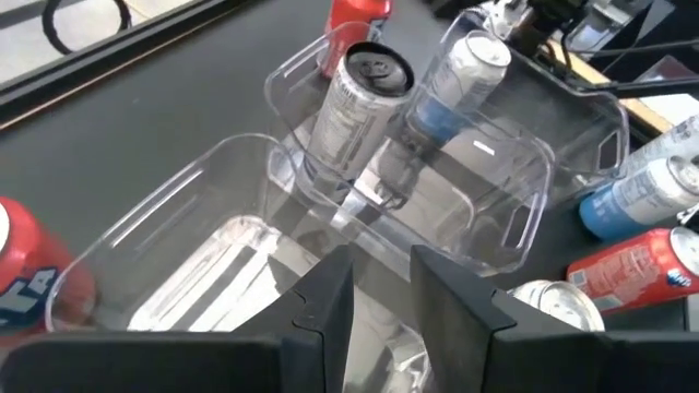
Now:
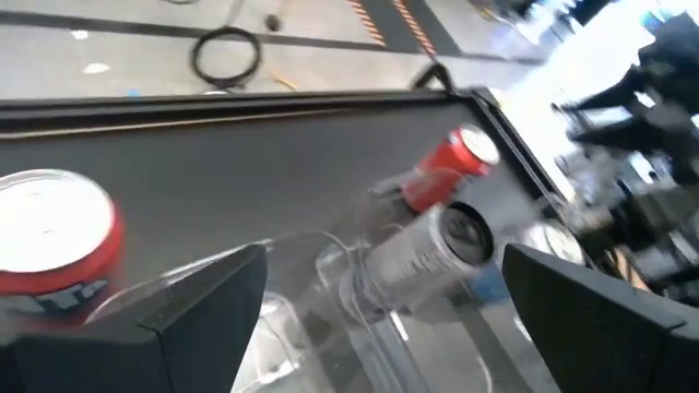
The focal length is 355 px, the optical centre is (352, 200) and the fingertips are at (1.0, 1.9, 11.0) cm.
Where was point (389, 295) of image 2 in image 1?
[341, 166]
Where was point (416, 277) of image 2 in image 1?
[354, 135]
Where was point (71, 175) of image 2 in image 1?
out of view
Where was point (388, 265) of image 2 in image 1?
[326, 139]
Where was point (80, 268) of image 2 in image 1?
[7, 264]
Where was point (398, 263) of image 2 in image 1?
[333, 132]
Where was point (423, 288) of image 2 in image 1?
[365, 143]
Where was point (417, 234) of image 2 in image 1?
[334, 93]
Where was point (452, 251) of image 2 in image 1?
[373, 92]
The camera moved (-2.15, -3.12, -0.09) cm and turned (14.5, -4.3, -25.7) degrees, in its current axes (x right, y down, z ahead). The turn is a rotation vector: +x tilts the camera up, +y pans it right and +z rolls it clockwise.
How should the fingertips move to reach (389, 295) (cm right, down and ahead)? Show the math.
In image 1: (341, 166)
Lens distortion: small
Corrected for the turn = (341, 166) rotated by (-14.5, 4.3, 25.7) degrees = (363, 258)
Shift in y = 258 − 295 = -37 px
Pixels from centre = 258 − 200 = 58 px
Depth = (focal length × move down − pixels from centre × move ahead) ÷ shift = (355 × (-3.12) − 58 × (-0.09)) ÷ (-37) = (-1107.6 − (-5.22)) ÷ (-37) = -1102.38 ÷ (-37) = 29.8 cm
Right of the camera = (x − centre x) × depth ÷ focal length = (389 − 352) × 29.8 ÷ 355 = 3.1 cm
Down from the camera = (y − centre y) × depth ÷ focal length = (295 − 200) × 29.8 ÷ 355 = 8.0 cm
From the fingertips = (right, down, depth) − fingertips = (3.1, 8.0, 29.8) − (1.0, 1.9, 11.0) = (2.1, 6.1, 18.8) cm
Would closing now pinch that exact spot? no
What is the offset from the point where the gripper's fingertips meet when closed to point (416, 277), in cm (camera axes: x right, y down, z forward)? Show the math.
In image 1: (354, 135)
Lens distortion: small
Corrected for the turn = (354, 135) rotated by (-14.5, 4.3, 25.7) degrees = (388, 236)
Shift in y = 236 − 277 = -41 px
Pixels from centre = 236 − 200 = 36 px
Depth = (focal length × move down − pixels from centre × move ahead) ÷ shift = (355 × (-3.12) − 36 × (-0.09)) ÷ (-41) = (-1107.6 − (-3.24)) ÷ (-41) = -1104.36 ÷ (-41) = 26.9 cm
Right of the camera = (x − centre x) × depth ÷ focal length = (416 − 352) × 26.9 ÷ 355 = 4.8 cm
Down from the camera = (y − centre y) × depth ÷ focal length = (277 − 200) × 26.9 ÷ 355 = 5.8 cm
From the fingertips = (right, down, depth) − fingertips = (4.8, 5.8, 26.9) − (1.0, 1.9, 11.0) = (3.8, 3.9, 15.9) cm
Would closing now pinch that exact spot? no
